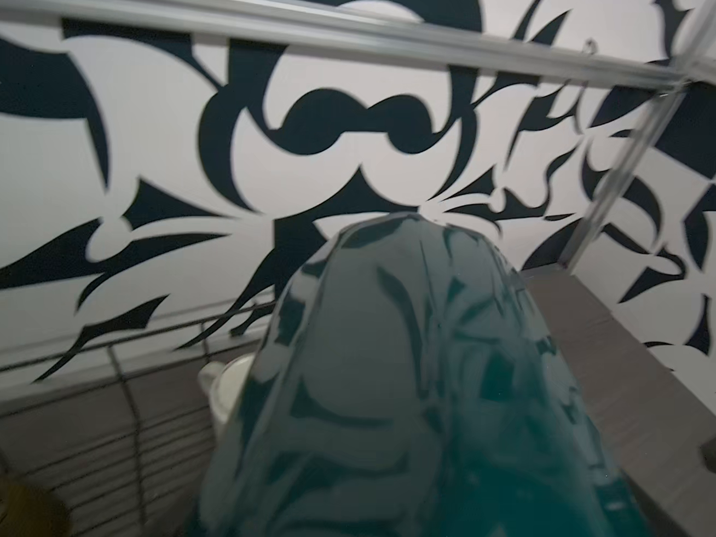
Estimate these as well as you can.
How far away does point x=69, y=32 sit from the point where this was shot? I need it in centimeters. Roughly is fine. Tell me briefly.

Estimated at 33 centimeters.

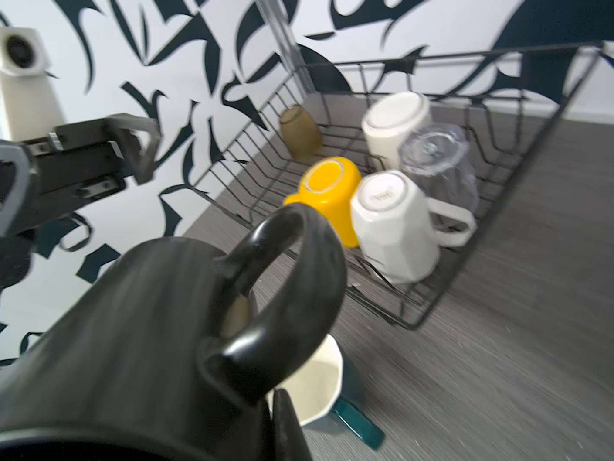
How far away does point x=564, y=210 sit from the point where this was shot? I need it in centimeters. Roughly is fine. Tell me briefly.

Estimated at 37 centimeters.

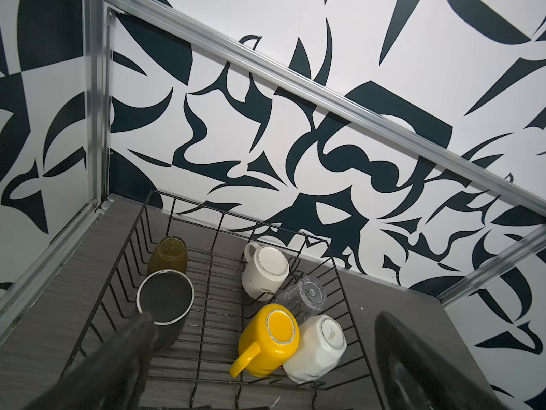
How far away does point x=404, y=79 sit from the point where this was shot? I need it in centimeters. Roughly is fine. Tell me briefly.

Estimated at 47 centimeters.

